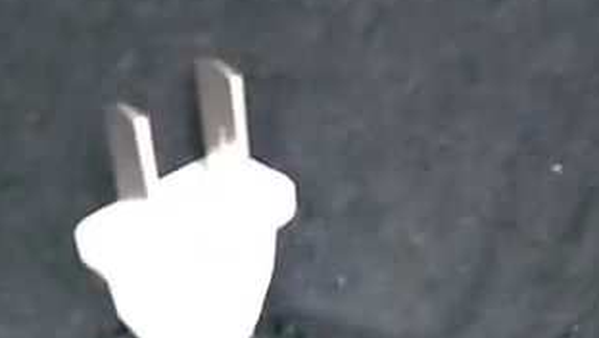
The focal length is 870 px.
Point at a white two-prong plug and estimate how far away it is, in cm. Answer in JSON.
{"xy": [185, 252], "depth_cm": 10.4}
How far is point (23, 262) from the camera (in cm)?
11.3
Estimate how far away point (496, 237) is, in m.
0.11
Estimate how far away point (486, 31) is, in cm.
9.7
